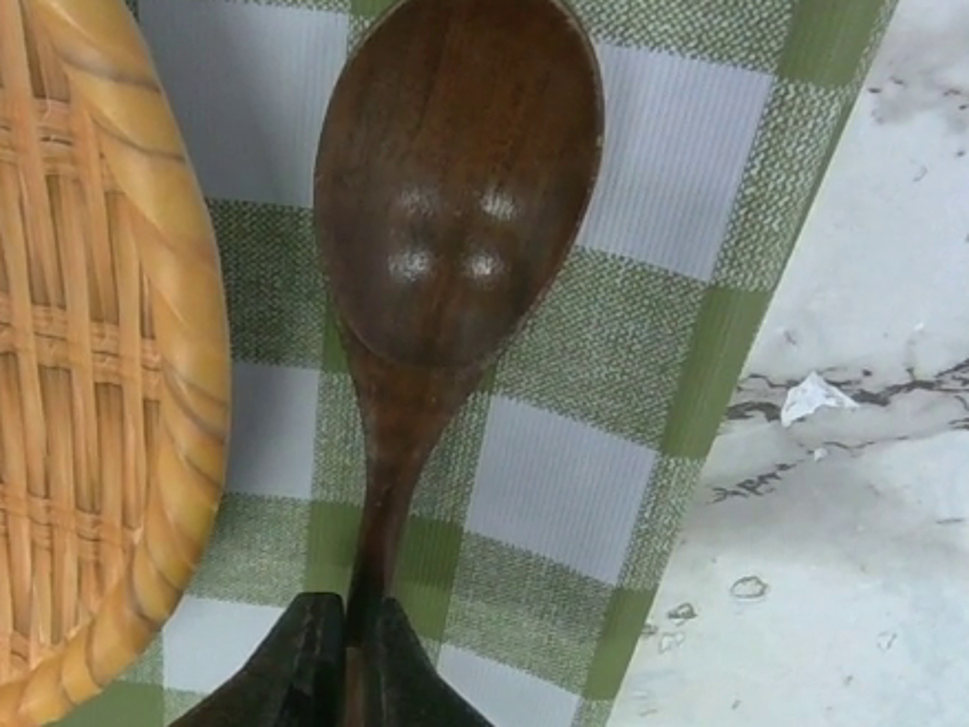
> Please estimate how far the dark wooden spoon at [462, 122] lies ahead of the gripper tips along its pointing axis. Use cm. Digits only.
1.5
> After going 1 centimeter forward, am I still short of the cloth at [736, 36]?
Yes.
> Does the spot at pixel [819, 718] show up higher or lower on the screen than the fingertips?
Lower.
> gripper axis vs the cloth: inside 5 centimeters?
No.
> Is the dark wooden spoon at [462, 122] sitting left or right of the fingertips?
right
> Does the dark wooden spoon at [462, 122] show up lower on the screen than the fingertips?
No.
